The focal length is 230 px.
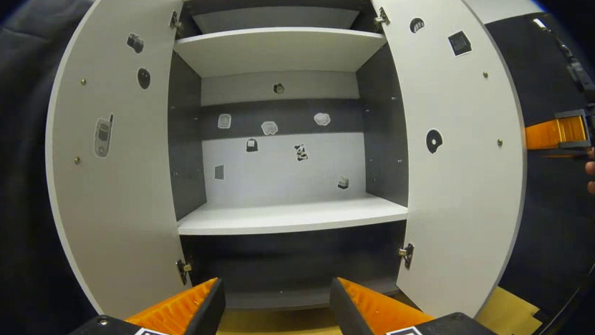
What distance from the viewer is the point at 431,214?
0.327 metres

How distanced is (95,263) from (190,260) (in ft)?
0.879

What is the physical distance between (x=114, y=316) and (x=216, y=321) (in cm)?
16.1

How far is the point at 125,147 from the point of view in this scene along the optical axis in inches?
8.86

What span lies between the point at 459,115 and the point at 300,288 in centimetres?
47.5

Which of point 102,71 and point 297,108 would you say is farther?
point 297,108

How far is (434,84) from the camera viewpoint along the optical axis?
0.958 ft

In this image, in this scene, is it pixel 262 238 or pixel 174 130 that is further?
pixel 262 238

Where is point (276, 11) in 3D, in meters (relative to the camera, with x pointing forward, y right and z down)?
(0.496, -0.043, -0.500)

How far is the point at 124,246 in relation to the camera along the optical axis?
19.4 cm

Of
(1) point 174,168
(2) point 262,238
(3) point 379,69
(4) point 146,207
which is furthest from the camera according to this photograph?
(2) point 262,238

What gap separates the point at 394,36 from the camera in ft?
1.177

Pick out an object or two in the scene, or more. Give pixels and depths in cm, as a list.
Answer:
- white cabinet (285, 215): 44.1 cm

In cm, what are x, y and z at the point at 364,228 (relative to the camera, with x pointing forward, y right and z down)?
(64.0, 20.2, 20.3)

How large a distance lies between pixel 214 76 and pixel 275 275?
0.657 m

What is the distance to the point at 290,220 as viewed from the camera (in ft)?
1.309

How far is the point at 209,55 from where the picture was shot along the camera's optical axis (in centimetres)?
47.4

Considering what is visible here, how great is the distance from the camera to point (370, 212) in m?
0.427
